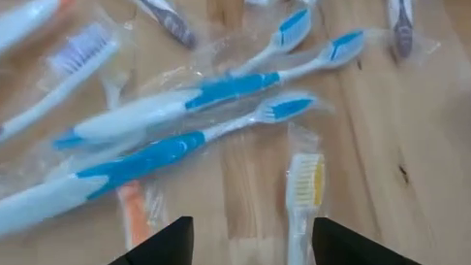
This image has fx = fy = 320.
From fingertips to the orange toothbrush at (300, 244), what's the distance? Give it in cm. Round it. 5
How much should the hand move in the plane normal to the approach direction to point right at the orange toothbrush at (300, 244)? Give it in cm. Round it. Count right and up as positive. [3, -3]
